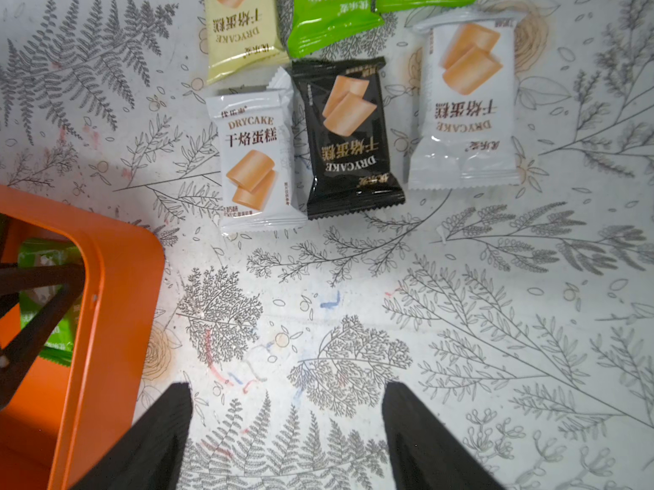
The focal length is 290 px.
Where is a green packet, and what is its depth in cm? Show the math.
Location: (334, 15)
Endpoints: (293, 20), (383, 20)
Span in the image = 383 - 293 = 90 px
Physical span ~ 5.0 cm
Depth = focal length * physical span / span in the image = 290 * 5.0 / 90 = 16.1 cm
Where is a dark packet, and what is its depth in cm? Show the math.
Location: (356, 184)
Endpoints: (338, 62), (356, 211)
Span in the image = sqrt((356 - 338)**2 + (211 - 62)**2) = 150 px
Physical span ~ 8.2 cm
Depth = focal length * physical span / span in the image = 290 * 8.2 / 150 = 15.9 cm
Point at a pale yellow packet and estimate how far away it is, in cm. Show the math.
Location: (241, 4)
Endpoints: (208, 33), (278, 30)
Span in the image = sqrt((278 - 208)**2 + (33 - 30)**2) = 70 px
Physical span ~ 4.4 cm
Depth = focal length * physical span / span in the image = 290 * 4.4 / 70 = 18.2 cm
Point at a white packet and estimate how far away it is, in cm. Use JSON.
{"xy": [464, 154], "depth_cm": 15.3}
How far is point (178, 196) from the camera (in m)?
0.195
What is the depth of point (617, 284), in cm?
15.3
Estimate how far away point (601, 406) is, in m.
0.155
